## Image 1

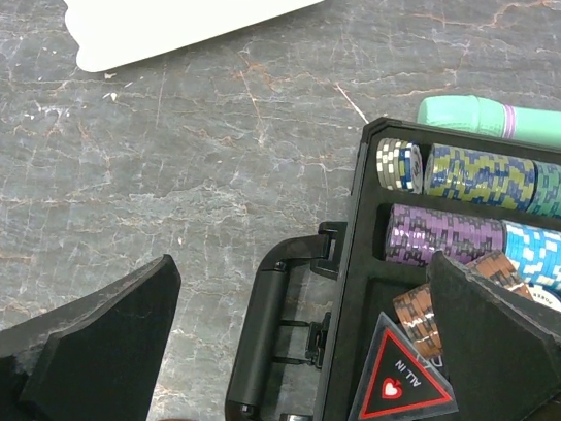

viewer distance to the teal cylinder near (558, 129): 13.1 in
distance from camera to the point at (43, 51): 17.2 in
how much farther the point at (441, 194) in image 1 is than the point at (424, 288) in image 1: 1.7 in
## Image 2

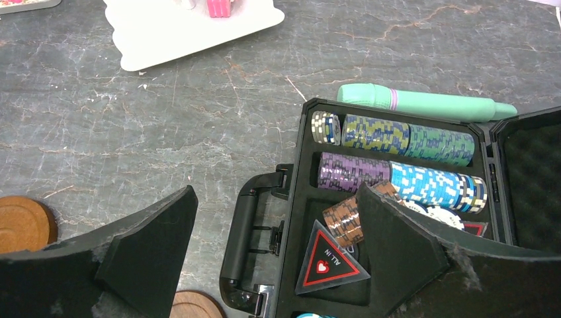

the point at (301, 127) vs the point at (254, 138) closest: the point at (301, 127)
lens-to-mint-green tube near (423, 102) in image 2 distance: 14.1 in
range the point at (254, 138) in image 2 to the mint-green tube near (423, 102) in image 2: 8.7 in
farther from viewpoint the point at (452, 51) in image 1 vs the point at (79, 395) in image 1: the point at (452, 51) in image 1
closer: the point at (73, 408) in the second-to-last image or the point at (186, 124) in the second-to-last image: the point at (73, 408) in the second-to-last image
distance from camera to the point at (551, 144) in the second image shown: 11.3 in
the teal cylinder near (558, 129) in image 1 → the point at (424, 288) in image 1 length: 7.5 in
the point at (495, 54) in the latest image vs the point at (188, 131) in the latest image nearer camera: the point at (188, 131) in the latest image
